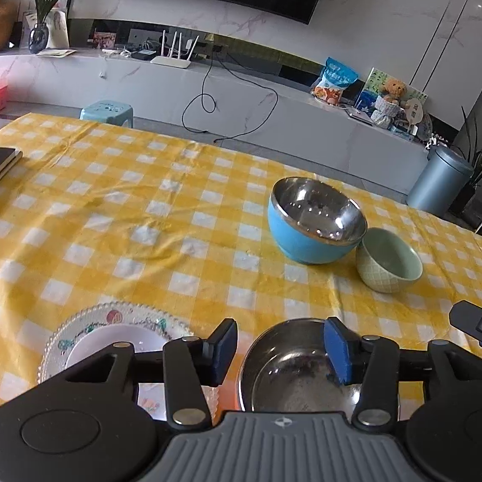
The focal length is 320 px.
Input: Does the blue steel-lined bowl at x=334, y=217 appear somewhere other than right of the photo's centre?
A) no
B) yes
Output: A)
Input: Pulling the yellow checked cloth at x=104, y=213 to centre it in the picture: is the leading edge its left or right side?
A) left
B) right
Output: B)
